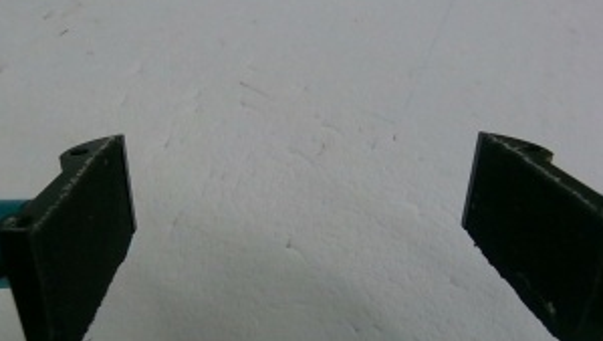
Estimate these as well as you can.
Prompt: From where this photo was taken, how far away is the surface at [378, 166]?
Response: About 16.5 centimeters.

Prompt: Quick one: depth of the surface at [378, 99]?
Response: About 18.7 centimeters.

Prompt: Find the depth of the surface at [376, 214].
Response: About 15.3 centimeters.

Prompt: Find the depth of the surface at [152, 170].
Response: About 15.0 centimeters.

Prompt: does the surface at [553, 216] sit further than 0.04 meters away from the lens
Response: Yep.

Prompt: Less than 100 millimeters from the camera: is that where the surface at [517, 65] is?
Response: Nope.

